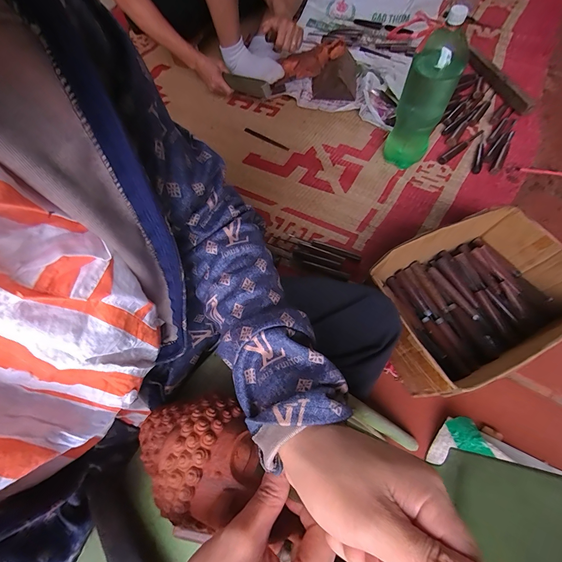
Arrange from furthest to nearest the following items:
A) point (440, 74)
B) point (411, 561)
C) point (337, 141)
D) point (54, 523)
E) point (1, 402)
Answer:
point (337, 141) > point (440, 74) > point (54, 523) > point (1, 402) > point (411, 561)

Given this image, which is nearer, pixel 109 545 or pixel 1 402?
pixel 1 402

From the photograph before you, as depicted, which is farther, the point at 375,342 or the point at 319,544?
the point at 375,342

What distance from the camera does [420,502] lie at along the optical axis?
148 mm

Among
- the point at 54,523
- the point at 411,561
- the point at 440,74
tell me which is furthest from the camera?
the point at 440,74

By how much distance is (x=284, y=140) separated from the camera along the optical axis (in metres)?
0.867

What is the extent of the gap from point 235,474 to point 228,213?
21.0 cm

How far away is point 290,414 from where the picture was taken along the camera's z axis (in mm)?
176

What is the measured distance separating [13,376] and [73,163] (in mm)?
128

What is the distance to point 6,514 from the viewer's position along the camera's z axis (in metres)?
0.183

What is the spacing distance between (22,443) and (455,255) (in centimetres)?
70.6

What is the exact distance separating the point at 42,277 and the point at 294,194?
0.699m

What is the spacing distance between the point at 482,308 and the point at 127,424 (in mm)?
619

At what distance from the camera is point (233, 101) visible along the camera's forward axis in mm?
926

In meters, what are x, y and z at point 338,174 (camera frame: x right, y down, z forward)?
(0.152, -0.284, 0.807)

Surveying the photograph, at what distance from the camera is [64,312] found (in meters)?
0.170

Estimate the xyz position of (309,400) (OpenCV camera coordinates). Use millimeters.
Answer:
(17, 70, 179)

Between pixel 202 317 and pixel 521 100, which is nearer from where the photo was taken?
pixel 202 317

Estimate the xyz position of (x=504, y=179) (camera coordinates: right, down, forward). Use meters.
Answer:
(0.566, -0.259, 0.780)

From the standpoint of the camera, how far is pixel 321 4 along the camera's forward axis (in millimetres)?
1058

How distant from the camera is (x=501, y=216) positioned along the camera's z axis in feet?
1.869

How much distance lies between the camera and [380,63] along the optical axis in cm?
95.9

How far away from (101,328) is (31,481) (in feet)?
0.431
